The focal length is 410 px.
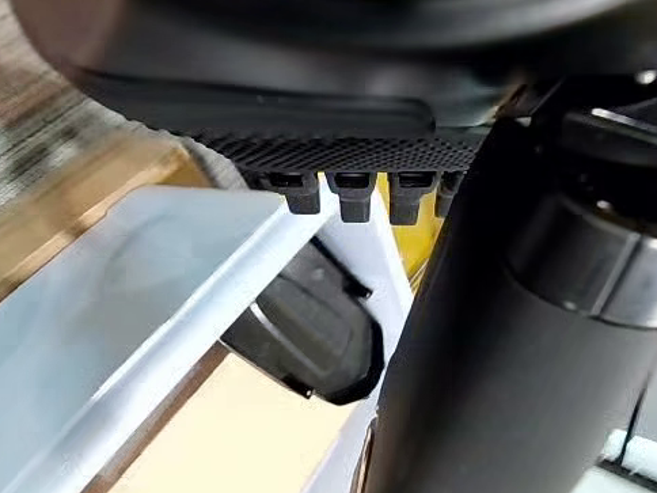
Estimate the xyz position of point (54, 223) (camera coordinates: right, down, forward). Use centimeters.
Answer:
(-28.1, -2.3, 47.3)

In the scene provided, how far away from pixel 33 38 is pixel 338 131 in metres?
0.041

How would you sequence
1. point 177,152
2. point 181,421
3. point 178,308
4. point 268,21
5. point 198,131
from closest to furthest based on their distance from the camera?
point 268,21, point 198,131, point 178,308, point 181,421, point 177,152

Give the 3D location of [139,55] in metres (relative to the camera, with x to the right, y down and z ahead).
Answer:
(-0.024, -0.024, 0.057)

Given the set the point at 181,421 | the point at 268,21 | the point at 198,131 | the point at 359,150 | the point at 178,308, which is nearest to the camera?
the point at 268,21

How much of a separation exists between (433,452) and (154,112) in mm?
70

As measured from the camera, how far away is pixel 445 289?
63mm

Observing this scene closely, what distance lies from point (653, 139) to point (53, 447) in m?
0.305

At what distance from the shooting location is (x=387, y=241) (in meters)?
0.392

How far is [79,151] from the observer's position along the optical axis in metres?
0.576

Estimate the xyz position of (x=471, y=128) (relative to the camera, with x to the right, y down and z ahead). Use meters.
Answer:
(0.023, -0.019, 0.064)

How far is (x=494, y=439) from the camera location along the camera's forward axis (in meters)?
0.062

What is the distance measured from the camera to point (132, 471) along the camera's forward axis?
38.3 centimetres

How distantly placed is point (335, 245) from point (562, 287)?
15.09 inches

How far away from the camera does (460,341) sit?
60 millimetres

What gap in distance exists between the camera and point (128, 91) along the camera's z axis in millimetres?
63

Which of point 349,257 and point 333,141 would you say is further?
point 349,257

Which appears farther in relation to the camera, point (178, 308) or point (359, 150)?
point (178, 308)

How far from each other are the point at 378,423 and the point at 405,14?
0.072 metres

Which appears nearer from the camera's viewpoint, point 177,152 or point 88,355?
point 88,355

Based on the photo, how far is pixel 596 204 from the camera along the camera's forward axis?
0.047 metres

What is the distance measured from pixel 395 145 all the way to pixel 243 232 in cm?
25.3

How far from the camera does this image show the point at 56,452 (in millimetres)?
249
